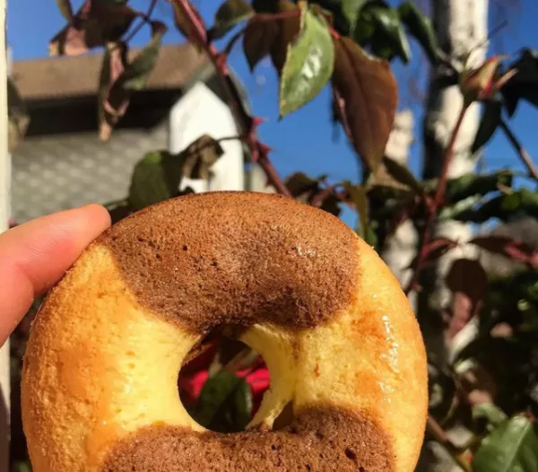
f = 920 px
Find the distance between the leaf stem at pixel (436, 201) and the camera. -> 21.8 in
